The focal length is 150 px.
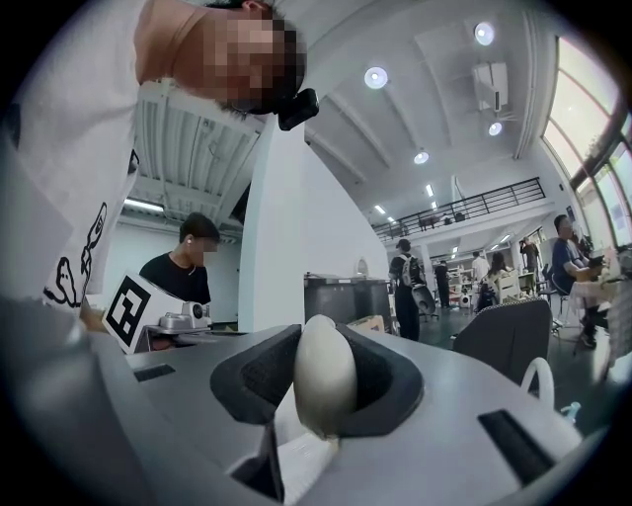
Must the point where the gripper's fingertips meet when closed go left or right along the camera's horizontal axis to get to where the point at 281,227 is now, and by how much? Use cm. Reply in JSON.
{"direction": "left", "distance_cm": 14.8}

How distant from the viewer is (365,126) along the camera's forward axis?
345.6cm

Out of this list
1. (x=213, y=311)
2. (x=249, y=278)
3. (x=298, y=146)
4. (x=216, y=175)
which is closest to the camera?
(x=249, y=278)

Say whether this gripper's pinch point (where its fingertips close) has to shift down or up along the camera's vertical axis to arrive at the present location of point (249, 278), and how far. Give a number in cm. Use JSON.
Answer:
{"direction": "down", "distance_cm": 5.4}

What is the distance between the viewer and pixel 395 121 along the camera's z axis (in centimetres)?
317.2

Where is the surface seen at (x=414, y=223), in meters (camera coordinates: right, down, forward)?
(3.828, -1.090, 5.183)

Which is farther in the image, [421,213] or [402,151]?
[421,213]

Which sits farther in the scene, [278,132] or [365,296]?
[365,296]

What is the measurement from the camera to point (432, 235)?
4.421 meters

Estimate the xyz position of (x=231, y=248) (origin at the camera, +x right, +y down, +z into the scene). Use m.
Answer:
(-2.154, -0.079, 3.486)

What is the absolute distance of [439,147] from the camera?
3572 millimetres

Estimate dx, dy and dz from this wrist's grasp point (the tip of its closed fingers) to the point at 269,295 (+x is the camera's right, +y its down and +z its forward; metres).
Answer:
(-0.177, 0.119, 0.445)

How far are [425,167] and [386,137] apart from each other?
1.837 meters

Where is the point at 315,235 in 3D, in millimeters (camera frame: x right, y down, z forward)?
(-13, -215, 1995)

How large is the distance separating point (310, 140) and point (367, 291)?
457.2 centimetres

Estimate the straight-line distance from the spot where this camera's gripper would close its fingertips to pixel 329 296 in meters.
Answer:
0.983

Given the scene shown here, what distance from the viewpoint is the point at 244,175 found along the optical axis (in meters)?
1.691

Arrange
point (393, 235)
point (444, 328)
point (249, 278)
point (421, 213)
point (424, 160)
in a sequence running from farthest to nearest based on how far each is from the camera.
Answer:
point (393, 235) > point (421, 213) > point (424, 160) > point (444, 328) > point (249, 278)

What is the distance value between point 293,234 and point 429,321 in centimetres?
397.5

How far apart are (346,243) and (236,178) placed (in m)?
1.939

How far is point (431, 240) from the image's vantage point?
175.16 inches

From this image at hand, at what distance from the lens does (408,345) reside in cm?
6.0

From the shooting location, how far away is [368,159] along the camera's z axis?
15.399 feet

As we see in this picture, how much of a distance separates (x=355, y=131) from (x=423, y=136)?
220.9 cm

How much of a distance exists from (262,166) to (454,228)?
5726 mm

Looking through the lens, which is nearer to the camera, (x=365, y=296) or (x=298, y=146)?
(x=298, y=146)

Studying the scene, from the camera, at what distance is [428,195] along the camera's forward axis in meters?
4.599
